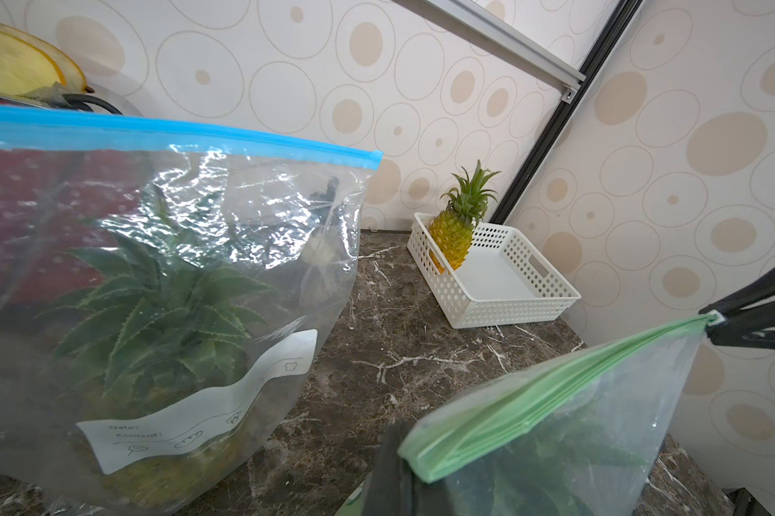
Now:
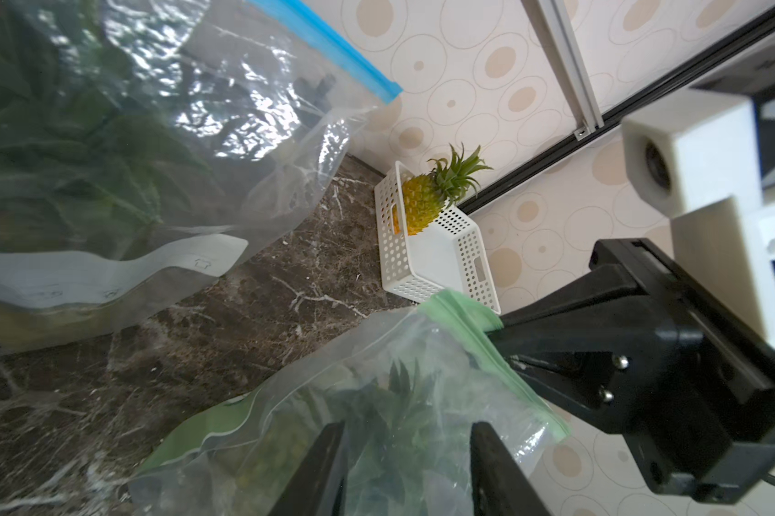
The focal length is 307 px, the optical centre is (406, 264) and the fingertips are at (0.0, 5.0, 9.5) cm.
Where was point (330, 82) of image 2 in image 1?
[336, 183]
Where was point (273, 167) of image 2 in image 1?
[311, 258]
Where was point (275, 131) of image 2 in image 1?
[301, 231]
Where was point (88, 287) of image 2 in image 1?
[218, 419]
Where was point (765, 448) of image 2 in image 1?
out of view
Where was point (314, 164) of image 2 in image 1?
[340, 242]
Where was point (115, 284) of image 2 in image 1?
[235, 408]
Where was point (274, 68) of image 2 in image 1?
[283, 188]
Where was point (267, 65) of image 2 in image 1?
[278, 189]
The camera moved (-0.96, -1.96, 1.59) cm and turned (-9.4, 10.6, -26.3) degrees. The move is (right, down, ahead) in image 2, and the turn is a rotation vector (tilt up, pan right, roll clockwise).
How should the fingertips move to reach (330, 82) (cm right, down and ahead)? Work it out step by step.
Match in image 1: (336, 183)
Lens distortion: small, but non-square pixels can throw off triangulation
Depth ≈ 15.9 cm
Right of the camera ≈ -3.9 cm
Down from the camera ≈ -8.9 cm
Offset = (right, down, depth) - fingertips = (-3.9, -8.9, 15.9) - (0.0, 5.0, 9.5) = (-3.9, -13.9, 6.4) cm
Would closing now pinch that exact spot? no
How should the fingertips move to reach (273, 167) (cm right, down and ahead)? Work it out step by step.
Match in image 1: (311, 258)
Lens distortion: small, but non-square pixels can throw off triangulation
Depth ≈ 16.1 cm
Right of the camera ≈ -7.0 cm
Down from the camera ≈ -4.8 cm
Offset = (right, down, depth) - fingertips = (-7.0, -4.8, 16.1) - (0.0, 5.0, 9.5) = (-7.0, -9.8, 6.6) cm
Would closing now pinch that exact spot? no
